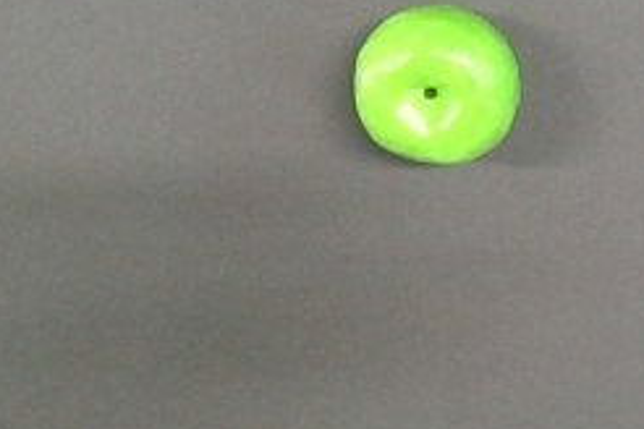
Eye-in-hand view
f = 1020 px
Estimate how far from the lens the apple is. ~46.1 cm
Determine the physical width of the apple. ~7.7 cm
